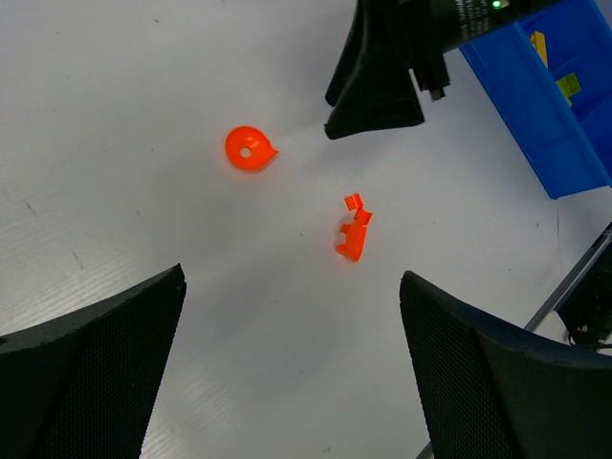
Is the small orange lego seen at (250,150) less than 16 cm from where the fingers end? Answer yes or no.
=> No
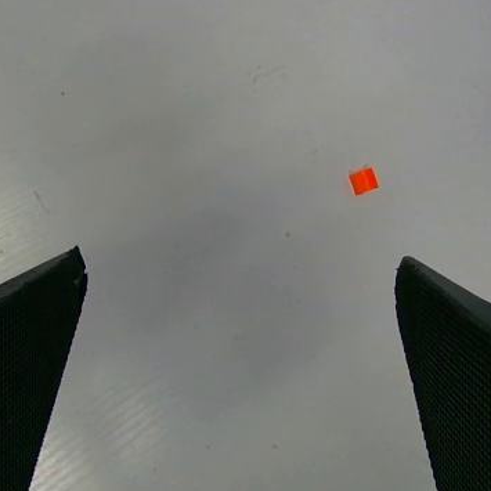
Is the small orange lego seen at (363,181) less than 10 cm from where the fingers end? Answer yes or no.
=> No
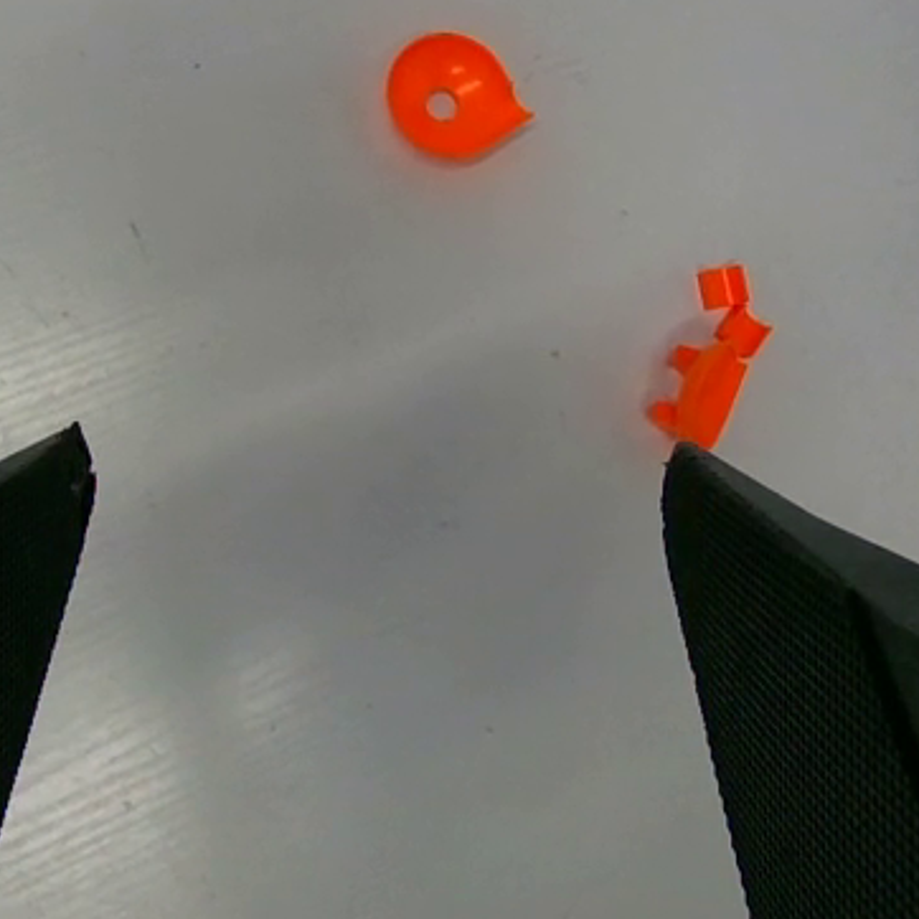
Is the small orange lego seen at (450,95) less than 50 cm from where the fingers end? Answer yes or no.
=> Yes
